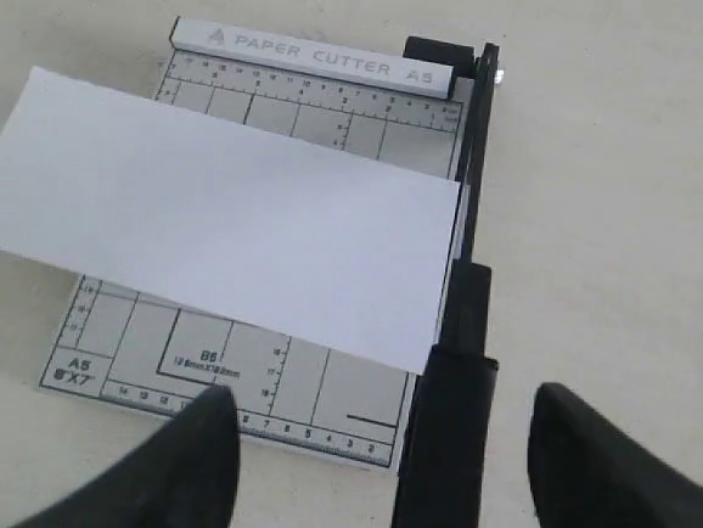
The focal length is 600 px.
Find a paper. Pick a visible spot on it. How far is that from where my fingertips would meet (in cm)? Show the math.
Where the fingertips would meet: pixel (384, 424), depth ≈ 12.0 cm
Paper: pixel (287, 236), depth ≈ 31.6 cm
Ahead = object depth - fingertip depth = 31.6 - 12.0 = 19.6 cm
Right of the fingertips ≈ -5.2 cm
Down from the fingertips ≈ -4.7 cm
Straight-line distance = √(ahead² + right² + down²) = √(19.6² + (-5.2)² + (-4.7)²) = 20.8 cm
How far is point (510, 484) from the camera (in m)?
0.304
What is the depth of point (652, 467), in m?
0.086
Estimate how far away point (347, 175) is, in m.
0.326
